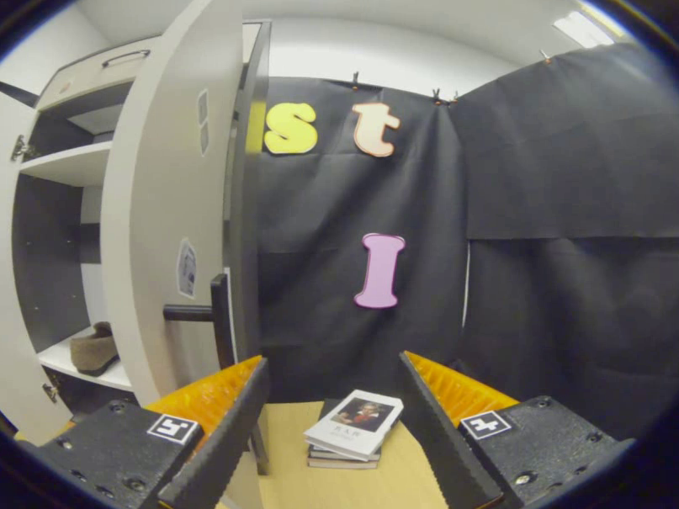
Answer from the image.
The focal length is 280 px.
[request] Which of the spot at (240, 101) or the spot at (463, 424) is the shorter distance from the camera?
[reply] spot at (463, 424)
[request] Measure the straight-line distance from the spot at (240, 101) to the spot at (366, 358). Report lengths in inches.
[reply] 38.2
[request] Of the two, the spot at (246, 134) and the spot at (432, 400), which is closest to the camera?
[reply] spot at (432, 400)
[request] For this image, determine the depth of the spot at (519, 208). Report lengths in inches.
[reply] 27.2
[request] In terms of distance from the camera, by what margin does the spot at (366, 358) exceed the spot at (136, 213) in inches?
[reply] 33.4
[request] Distance, the spot at (519, 208) to the spot at (432, 400) in inches?
[reply] 32.6
